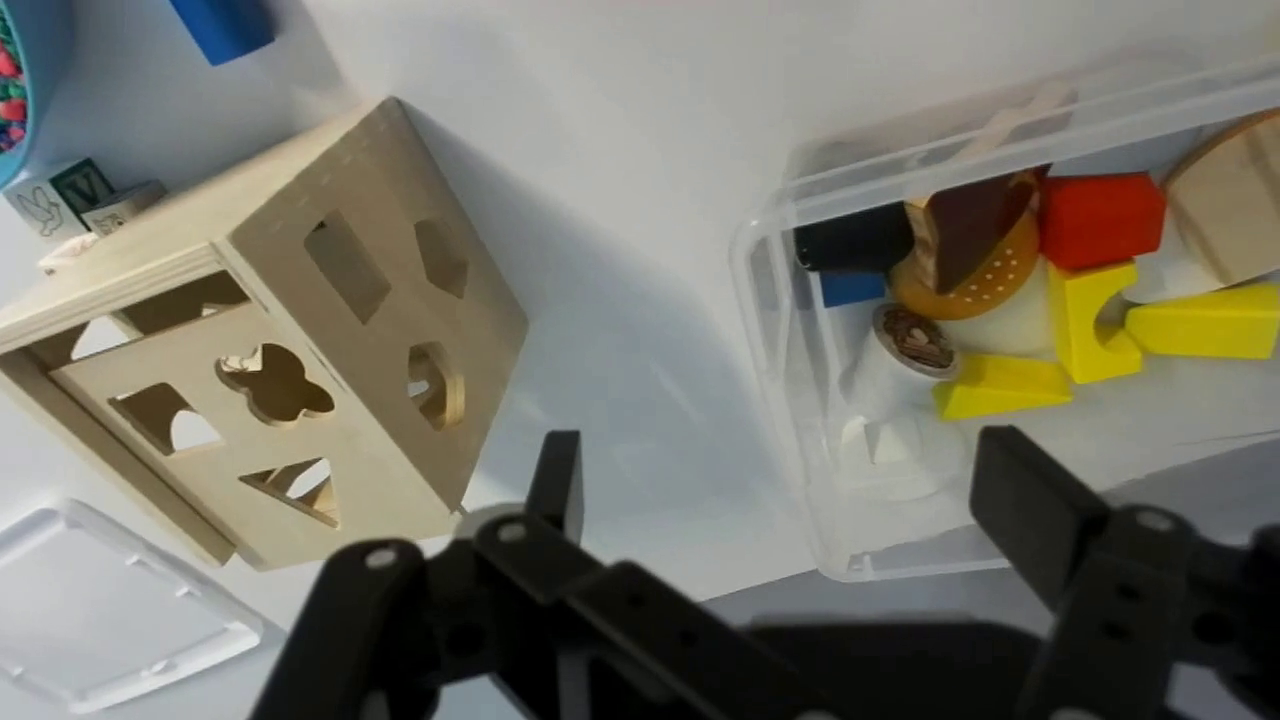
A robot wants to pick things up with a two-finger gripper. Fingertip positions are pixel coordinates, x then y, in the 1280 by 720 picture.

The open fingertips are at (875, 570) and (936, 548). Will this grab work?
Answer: No

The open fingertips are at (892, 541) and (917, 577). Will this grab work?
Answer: Yes

